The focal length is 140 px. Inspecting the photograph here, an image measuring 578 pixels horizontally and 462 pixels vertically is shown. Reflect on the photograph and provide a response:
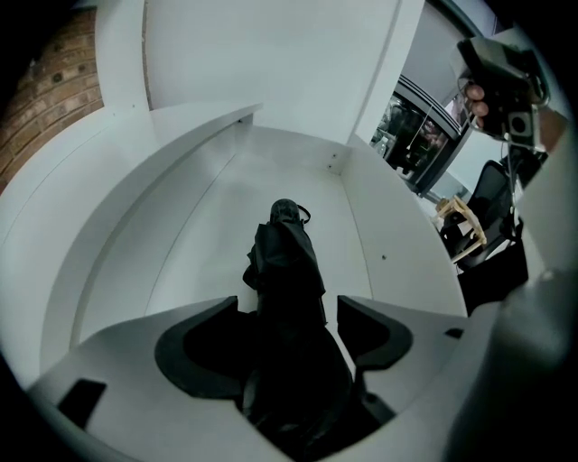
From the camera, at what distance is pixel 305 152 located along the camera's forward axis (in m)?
0.30

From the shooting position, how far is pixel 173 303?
0.374ft

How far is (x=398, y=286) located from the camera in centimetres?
12.7

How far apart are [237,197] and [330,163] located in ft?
0.80

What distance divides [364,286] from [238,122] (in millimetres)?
407

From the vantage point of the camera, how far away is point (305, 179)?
0.29 meters

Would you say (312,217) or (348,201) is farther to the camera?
(348,201)

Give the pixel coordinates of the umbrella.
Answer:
(287, 257)

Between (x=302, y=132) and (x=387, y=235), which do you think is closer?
(x=387, y=235)

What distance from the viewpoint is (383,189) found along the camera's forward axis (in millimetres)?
179

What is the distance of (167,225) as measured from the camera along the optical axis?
13.2 centimetres

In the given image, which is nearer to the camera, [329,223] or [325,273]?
[325,273]

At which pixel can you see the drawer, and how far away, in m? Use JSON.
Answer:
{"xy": [191, 244], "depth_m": 0.156}

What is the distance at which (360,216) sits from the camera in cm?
23.0

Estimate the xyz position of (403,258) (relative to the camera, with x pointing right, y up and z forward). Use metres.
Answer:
(0.132, -0.032, 0.130)

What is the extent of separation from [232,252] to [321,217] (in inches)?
6.02

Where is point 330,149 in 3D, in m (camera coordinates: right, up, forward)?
(0.100, 0.194, 0.290)

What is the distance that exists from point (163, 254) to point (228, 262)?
0.275 feet

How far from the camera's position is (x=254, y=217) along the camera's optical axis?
0.673ft
